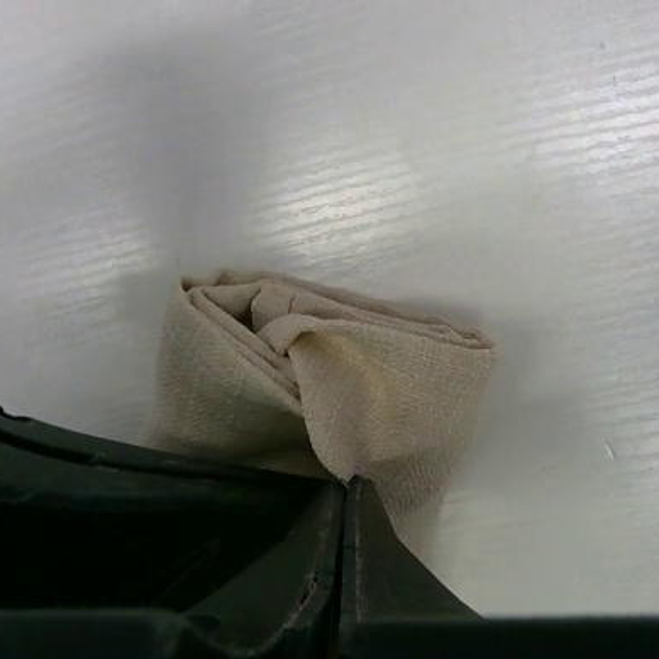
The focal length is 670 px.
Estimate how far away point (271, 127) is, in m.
0.167
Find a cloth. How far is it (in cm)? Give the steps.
Pixel: (295, 376)
Edge pixels: (162, 342), (469, 434)
Apparent size = sqrt((469 - 162)^2 + (434 - 342)^2) = 320 px
True size ≈ 7.7 cm
Distance = focal length * true size / apparent size = 670 * 7.7 / 320 = 16.1 cm
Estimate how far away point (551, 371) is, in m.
0.170
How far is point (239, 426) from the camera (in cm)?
16.0
